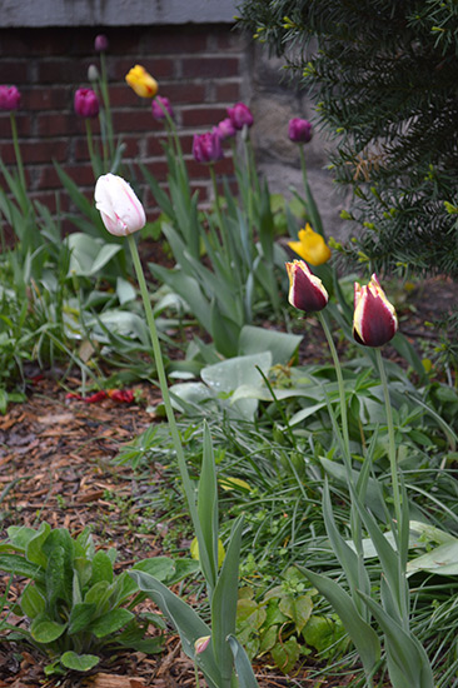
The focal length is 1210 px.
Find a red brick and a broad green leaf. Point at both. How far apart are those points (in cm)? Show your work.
Red brick: pixel (177, 41), depth ≈ 342.1 cm
Broad green leaf: pixel (349, 618), depth ≈ 133.2 cm
Offset across the image ≈ 119.3 cm
Depth offset = 342.1 - 133.2 = 208.9 cm
Straight-line distance = √(offset across the image² + depth offset²) = √(119.3² + 208.9²) = 240.6 cm
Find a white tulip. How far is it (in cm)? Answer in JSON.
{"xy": [118, 205], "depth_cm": 127.1}
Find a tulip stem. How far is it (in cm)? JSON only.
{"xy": [165, 384], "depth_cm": 130.8}
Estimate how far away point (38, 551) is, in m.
1.493
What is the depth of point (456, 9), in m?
1.577
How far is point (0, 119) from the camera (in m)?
3.322
